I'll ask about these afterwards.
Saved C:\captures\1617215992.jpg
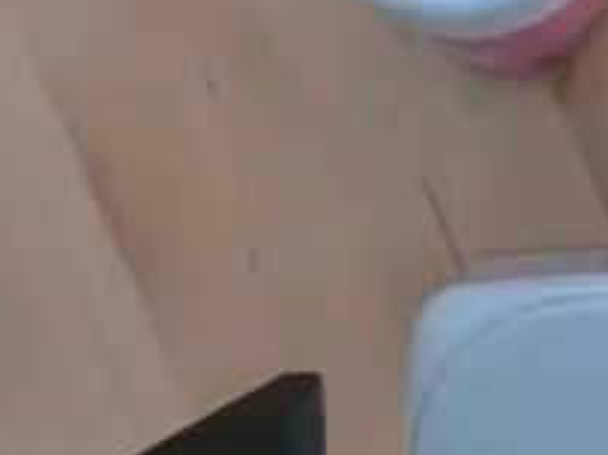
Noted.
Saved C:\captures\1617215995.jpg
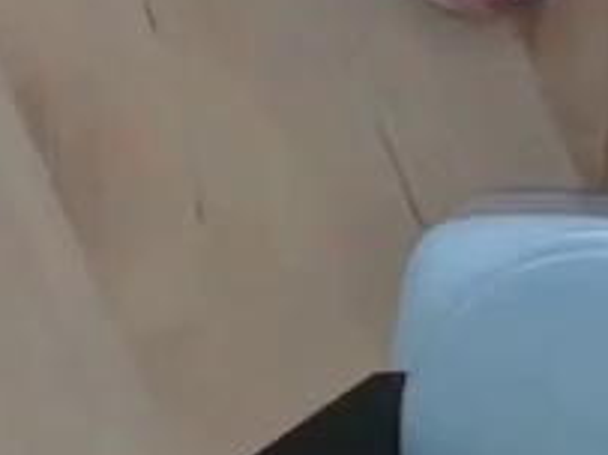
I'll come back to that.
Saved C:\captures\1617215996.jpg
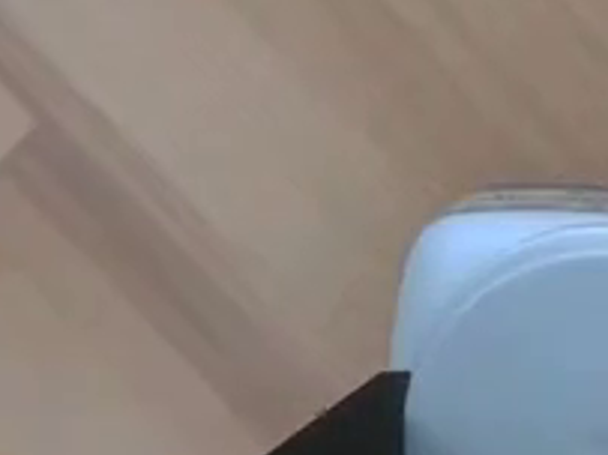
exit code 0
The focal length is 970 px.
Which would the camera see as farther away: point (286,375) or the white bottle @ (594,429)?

point (286,375)

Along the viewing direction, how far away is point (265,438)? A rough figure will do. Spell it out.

fourteen inches

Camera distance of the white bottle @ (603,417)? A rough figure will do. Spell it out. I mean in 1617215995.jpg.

three inches

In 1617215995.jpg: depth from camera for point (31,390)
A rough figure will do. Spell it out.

eight inches

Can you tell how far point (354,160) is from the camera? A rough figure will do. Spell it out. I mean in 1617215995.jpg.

seven inches

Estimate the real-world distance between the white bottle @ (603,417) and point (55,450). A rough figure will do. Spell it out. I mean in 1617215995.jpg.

six inches

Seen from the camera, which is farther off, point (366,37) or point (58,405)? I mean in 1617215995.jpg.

point (58,405)

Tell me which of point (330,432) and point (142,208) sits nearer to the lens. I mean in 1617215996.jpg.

point (330,432)

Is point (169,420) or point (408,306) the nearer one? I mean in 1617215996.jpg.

point (408,306)

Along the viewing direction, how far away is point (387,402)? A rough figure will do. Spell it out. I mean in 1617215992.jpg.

eight inches

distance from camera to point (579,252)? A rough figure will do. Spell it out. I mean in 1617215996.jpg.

three inches

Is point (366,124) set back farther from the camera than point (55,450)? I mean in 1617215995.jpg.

no

